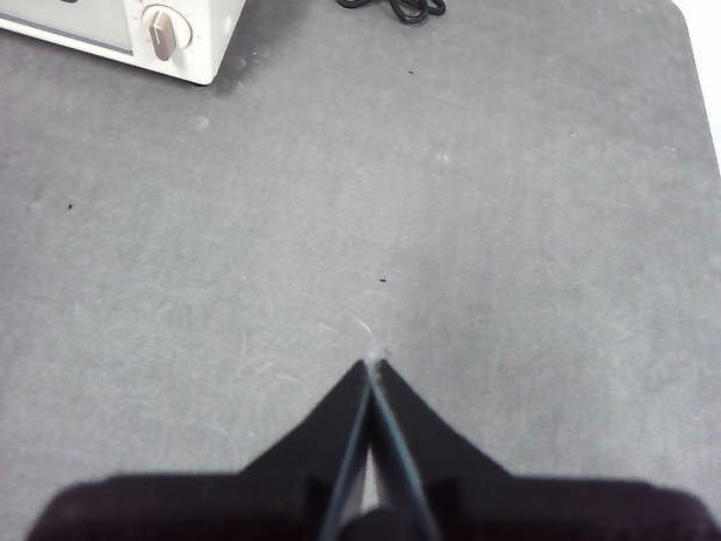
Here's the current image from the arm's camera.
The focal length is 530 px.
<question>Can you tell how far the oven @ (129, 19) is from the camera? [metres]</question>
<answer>Estimated at 0.401 metres.</answer>
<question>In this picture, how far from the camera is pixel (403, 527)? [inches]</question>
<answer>Close to 3.4 inches.</answer>
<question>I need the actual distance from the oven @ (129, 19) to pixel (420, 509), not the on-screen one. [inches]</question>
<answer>It comes to 17.1 inches.</answer>
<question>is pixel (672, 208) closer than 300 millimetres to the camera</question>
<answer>no</answer>
